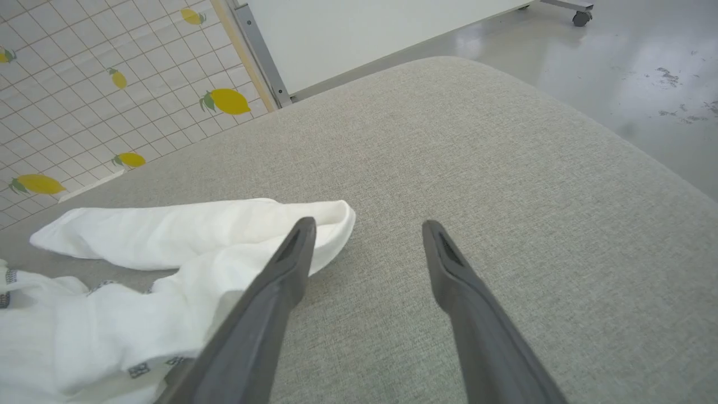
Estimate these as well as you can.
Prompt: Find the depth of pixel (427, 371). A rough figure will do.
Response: roughly 5 inches

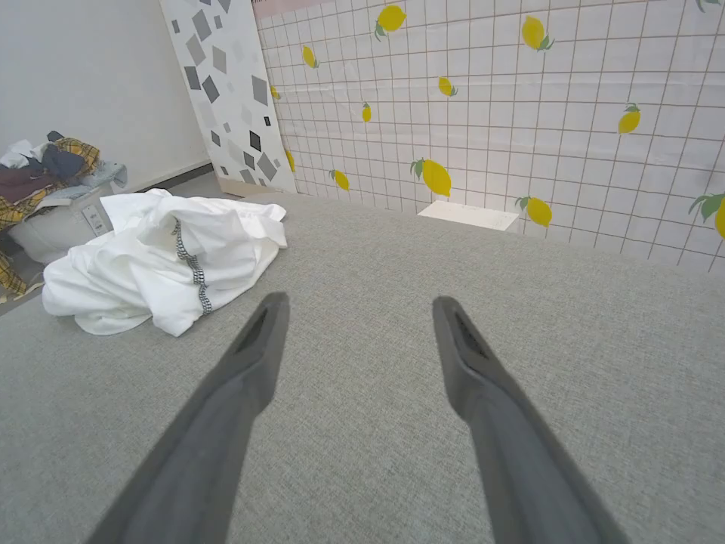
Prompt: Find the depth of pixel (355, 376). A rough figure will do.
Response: roughly 9 inches

